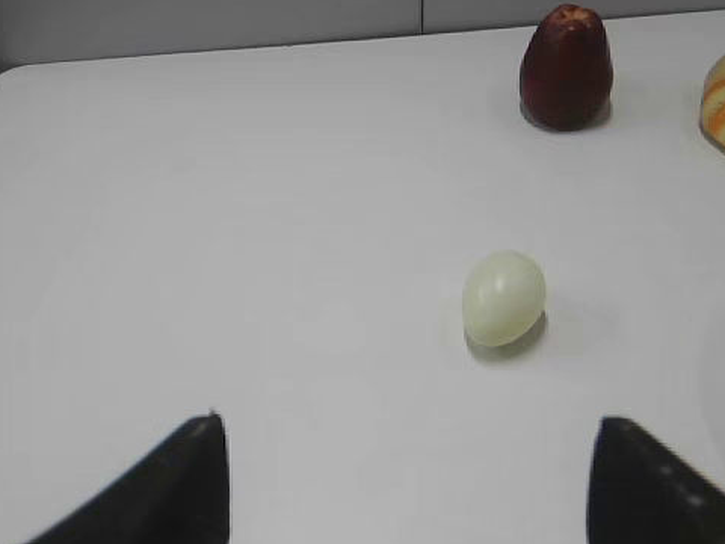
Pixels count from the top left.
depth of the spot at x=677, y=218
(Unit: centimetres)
47.4 centimetres.

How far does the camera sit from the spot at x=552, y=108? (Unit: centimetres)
52.8 centimetres.

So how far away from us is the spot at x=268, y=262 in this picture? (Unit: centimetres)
48.3 centimetres.

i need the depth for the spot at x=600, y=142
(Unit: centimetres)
53.5 centimetres.

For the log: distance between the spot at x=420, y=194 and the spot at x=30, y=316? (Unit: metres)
0.262 metres.

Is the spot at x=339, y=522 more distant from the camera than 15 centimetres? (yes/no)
Yes.

